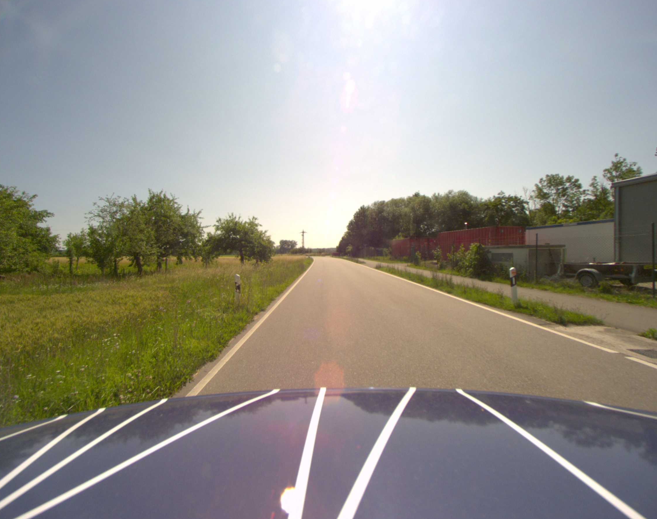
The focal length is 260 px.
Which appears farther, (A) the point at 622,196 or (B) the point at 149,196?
(B) the point at 149,196

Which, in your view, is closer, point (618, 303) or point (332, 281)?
point (618, 303)

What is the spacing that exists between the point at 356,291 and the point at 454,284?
5138 mm

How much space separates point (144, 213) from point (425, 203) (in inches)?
2315

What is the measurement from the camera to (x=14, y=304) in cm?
809

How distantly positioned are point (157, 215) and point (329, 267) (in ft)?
56.2

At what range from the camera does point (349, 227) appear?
223 ft

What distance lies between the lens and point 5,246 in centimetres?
1284

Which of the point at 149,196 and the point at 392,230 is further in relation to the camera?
the point at 392,230

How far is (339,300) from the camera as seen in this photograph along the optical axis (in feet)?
30.9

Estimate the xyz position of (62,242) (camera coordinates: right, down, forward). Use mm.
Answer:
(-25678, -1652, 24982)

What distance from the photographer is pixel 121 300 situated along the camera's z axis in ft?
21.2

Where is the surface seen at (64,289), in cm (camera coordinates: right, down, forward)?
(-1145, 128, 1126)

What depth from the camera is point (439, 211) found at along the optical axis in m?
59.5

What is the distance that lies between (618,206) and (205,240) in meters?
29.3

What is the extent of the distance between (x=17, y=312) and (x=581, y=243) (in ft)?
87.7

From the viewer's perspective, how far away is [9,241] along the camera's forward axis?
13013 millimetres

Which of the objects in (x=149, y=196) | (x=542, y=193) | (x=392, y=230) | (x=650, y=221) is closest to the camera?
(x=650, y=221)

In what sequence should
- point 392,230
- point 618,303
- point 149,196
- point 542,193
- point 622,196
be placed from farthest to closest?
point 392,230
point 542,193
point 149,196
point 622,196
point 618,303

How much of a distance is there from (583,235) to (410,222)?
48.9m

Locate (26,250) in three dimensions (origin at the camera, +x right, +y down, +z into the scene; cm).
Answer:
(-1678, -50, 1437)

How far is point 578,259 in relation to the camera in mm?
17660

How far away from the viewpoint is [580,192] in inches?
1953
